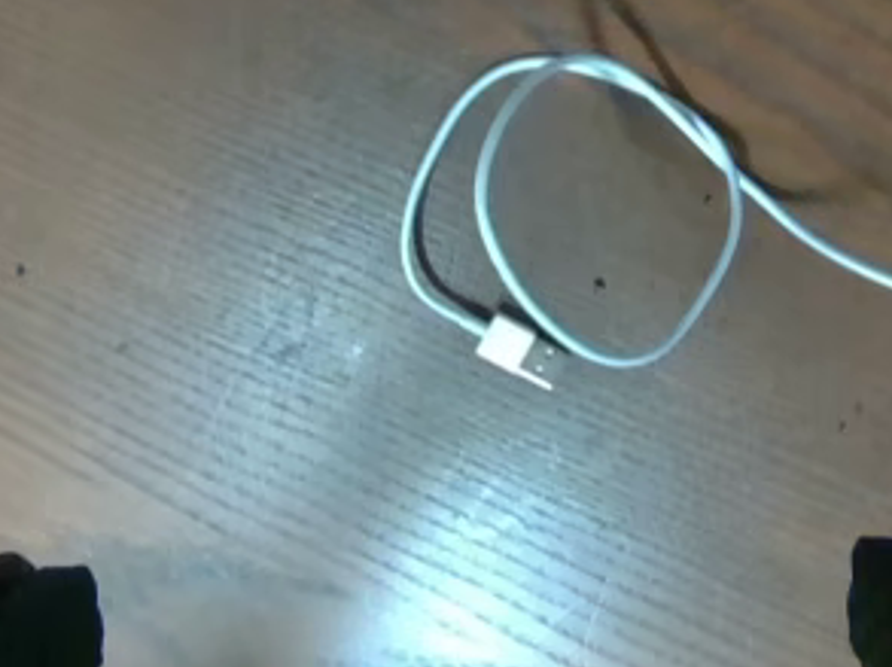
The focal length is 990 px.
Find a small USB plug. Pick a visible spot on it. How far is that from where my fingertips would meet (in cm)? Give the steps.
Where the fingertips would meet: at (457, 600), depth ≈ 9.5 cm
Small USB plug: at (516, 351), depth ≈ 29.2 cm
Ahead = object depth - fingertip depth = 29.2 - 9.5 = 19.7 cm
Right of the fingertips ≈ 1.5 cm
Down from the fingertips ≈ -0.4 cm
Distance = √(ahead² + right² + down²) = √(19.7² + 1.5² + (-0.4)²) = 19.8 cm
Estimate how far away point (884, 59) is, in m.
0.264
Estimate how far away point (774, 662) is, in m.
0.315
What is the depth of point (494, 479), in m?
0.310
